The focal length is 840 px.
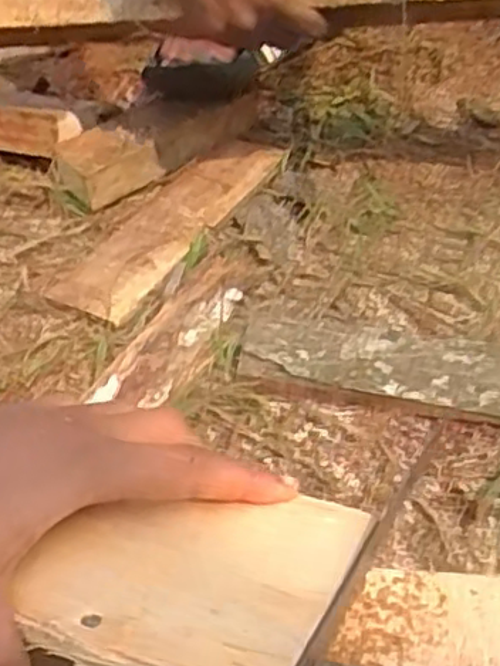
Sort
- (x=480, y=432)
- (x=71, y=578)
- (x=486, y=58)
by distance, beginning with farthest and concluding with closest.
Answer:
(x=486, y=58) → (x=480, y=432) → (x=71, y=578)

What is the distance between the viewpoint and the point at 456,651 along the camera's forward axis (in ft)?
1.028

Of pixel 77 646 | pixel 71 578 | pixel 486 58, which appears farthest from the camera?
pixel 486 58

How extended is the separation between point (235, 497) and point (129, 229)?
425 millimetres

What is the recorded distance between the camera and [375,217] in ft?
2.229

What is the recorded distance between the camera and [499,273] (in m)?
0.629

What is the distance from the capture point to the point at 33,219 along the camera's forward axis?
73.8 cm

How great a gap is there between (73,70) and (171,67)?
0.612 feet

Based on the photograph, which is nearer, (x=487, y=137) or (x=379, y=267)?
(x=379, y=267)

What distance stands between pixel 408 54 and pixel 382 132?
0.147 meters

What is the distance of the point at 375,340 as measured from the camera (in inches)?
22.08

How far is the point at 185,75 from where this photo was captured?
0.770 meters

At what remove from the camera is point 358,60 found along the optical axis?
0.879 metres

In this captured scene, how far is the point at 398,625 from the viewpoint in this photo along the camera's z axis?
324 mm

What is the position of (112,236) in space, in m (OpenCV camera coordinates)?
(-0.112, -0.078, 0.694)

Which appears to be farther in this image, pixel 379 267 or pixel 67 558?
pixel 379 267

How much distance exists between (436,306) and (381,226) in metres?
0.094

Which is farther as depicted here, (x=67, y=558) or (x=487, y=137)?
(x=487, y=137)

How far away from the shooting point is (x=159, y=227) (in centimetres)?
69.9

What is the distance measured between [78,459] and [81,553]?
0.112 feet

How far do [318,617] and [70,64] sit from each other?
0.779 m

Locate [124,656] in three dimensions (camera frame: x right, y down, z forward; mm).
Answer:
(-39, 100, 254)

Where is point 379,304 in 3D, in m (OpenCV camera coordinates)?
(0.097, -0.021, 0.627)
